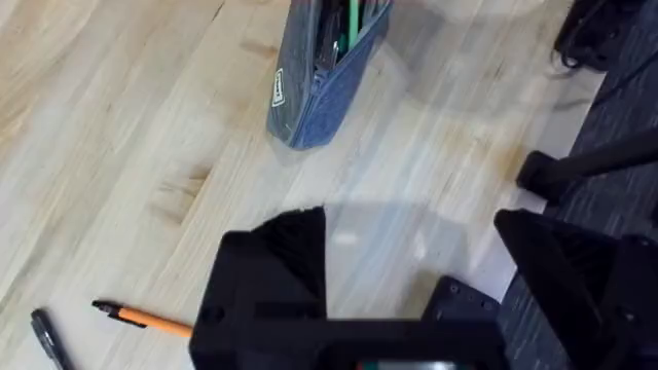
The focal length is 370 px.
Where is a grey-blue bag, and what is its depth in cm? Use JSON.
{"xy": [314, 91], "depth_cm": 35.0}
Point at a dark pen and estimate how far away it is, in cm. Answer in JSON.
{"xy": [44, 330], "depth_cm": 40.7}
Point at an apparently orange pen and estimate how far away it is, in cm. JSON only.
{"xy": [121, 313], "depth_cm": 41.1}
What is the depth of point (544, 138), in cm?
43.3
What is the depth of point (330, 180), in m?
0.43
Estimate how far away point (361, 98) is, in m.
0.44
